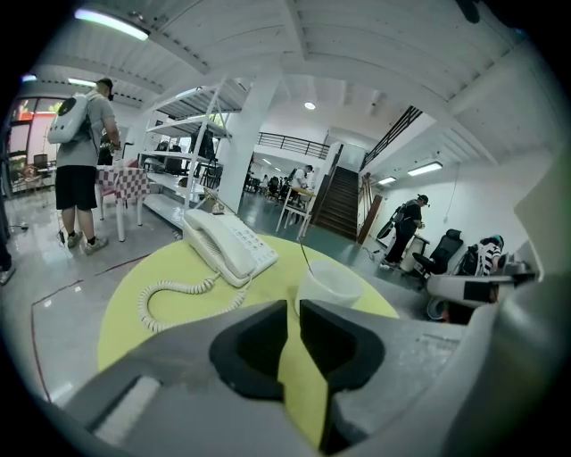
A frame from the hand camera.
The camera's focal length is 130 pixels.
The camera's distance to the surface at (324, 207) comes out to 370 cm.
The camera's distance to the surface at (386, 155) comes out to 257 cm.
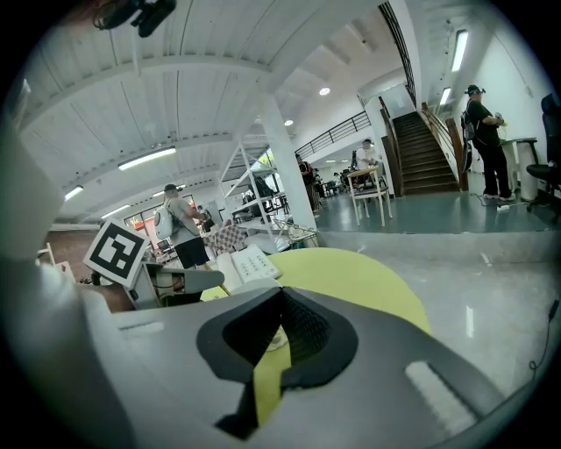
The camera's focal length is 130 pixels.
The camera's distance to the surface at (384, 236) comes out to 117 cm.
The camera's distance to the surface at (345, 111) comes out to 434 cm.
